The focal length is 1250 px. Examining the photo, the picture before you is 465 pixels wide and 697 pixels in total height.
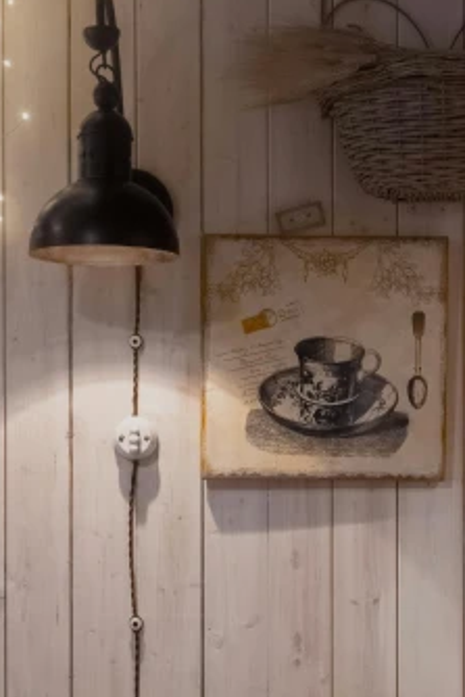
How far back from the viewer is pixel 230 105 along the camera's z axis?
7.18 feet

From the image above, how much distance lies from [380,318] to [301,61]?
1.46 feet

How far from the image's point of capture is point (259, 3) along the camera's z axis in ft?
7.24

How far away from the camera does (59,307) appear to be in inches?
85.0

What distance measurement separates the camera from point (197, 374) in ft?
7.04

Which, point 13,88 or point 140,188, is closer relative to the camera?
point 140,188

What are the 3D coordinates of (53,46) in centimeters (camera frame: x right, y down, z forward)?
(-30, -50, 221)

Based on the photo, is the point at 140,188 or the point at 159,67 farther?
the point at 159,67

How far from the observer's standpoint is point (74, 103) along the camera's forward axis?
86.2 inches

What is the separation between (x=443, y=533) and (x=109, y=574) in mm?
576

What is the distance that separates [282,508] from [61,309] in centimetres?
50

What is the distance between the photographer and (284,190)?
2.17 m

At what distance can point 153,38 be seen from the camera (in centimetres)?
220

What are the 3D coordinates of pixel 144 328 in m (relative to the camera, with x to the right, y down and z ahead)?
(-0.15, -0.03, 2.15)

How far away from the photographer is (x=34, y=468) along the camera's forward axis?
7.02ft

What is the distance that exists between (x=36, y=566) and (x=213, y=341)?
488 millimetres

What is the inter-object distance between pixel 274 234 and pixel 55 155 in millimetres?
394

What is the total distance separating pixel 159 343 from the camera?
2.15 m

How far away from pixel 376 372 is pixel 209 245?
35 centimetres

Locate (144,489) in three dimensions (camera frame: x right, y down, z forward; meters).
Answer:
(-0.15, 0.24, 2.13)
